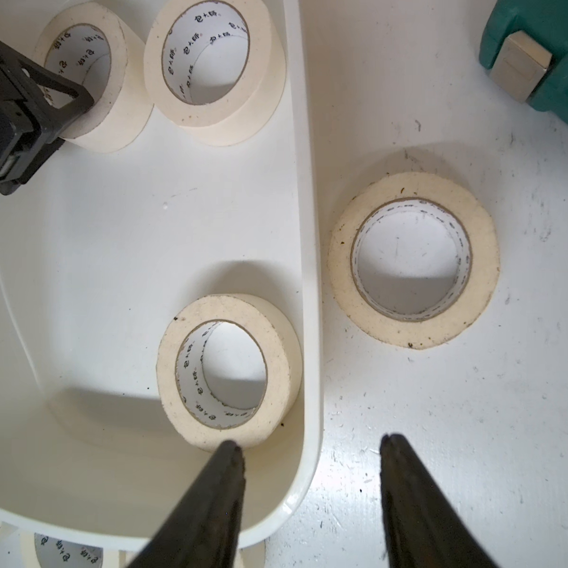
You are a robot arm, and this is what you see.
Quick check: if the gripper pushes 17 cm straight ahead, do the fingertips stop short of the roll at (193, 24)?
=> yes
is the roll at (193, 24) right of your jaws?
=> no
